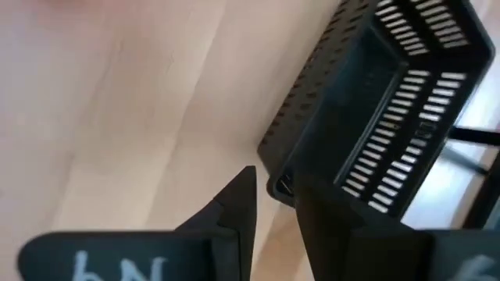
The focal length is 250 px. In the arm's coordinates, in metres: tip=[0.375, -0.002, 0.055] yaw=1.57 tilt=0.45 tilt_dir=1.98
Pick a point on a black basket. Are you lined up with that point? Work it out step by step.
Black basket: pixel (393, 72)
Going straight down, the gripper lands at: (225, 151)
Error right in the image ≈ 0.144 m
Error up in the image ≈ 0.056 m
Image right, in the arm's axes = (cos(yaw), sin(yaw)) = (cos(1.57), sin(1.57)) = (0.001, 1.000)
Image up, in the arm's axes = (-sin(yaw), cos(yaw)) = (-1.000, 0.001)
Move = error right × image right + error up × image up = 0.144 × (0.001, 1.000) + 0.056 × (-1.000, 0.001) = (-0.056, 0.144) m
New position = tip + move = (0.375, -0.002) + (-0.056, 0.144) = (0.319, 0.142) m
Distance to move = √((-0.056)² + 0.144²) = 0.155 m
Lined up (within 0.02 m)? 0.155 ≥ 0.02, so no
